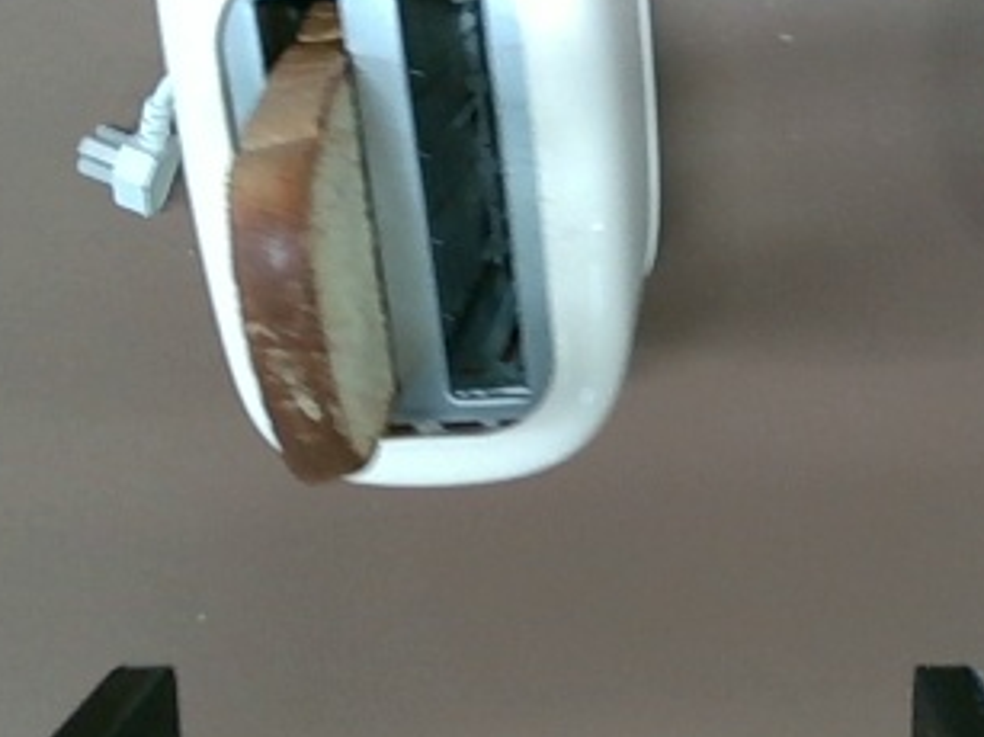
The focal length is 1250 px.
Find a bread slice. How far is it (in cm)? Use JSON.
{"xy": [309, 273], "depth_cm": 29.9}
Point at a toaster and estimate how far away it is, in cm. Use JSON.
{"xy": [415, 129], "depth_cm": 36.7}
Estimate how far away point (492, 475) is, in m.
0.396
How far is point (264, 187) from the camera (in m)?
0.299
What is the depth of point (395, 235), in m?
0.375
